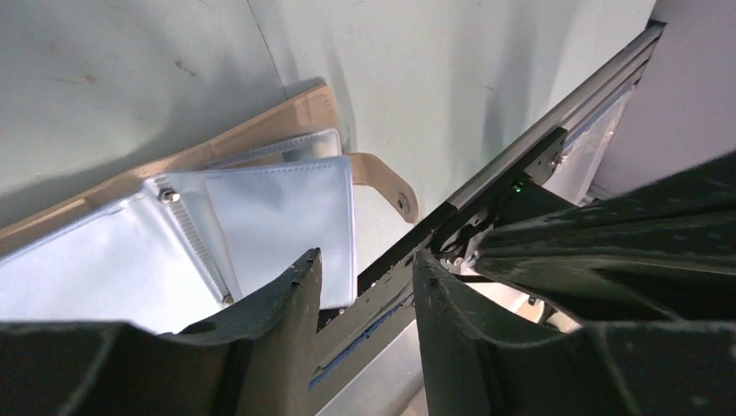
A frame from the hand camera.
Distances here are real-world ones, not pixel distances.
* **d(the spot at <239, 274>, the spot at <522, 33>):** 23.2 centimetres.
* **the spot at <239, 274> depth from viewpoint:** 17.0 centimetres.
* **camera depth of the spot at <522, 33>:** 24.9 centimetres.
* **more distant: the spot at <720, 115> or the spot at <338, 359>:** The spot at <720, 115>.
* **closer: the spot at <532, 61> or the spot at <319, 179>:** The spot at <319, 179>.
* **measured distance the spot at <338, 373> to the spot at <532, 61>:** 30.6 centimetres.
* **the spot at <338, 373> depth value:** 33.5 centimetres.
